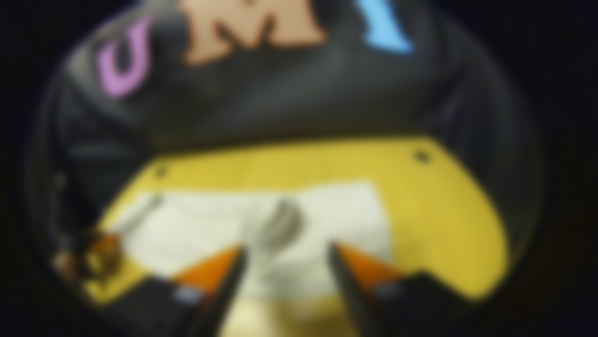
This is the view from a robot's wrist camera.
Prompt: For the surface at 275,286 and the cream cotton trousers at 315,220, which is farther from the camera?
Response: The cream cotton trousers at 315,220

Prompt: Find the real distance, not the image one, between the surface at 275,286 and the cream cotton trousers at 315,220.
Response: Approximately 5.3 inches

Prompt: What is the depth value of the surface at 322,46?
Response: Approximately 14.3 inches

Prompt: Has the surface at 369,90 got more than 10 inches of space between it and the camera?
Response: Yep

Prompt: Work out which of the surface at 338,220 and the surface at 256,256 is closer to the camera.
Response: The surface at 256,256

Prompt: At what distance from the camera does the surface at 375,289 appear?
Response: Approximately 2.5 inches

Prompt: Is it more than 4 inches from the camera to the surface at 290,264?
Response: Yep

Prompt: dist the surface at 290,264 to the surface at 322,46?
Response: Approximately 22.1 inches

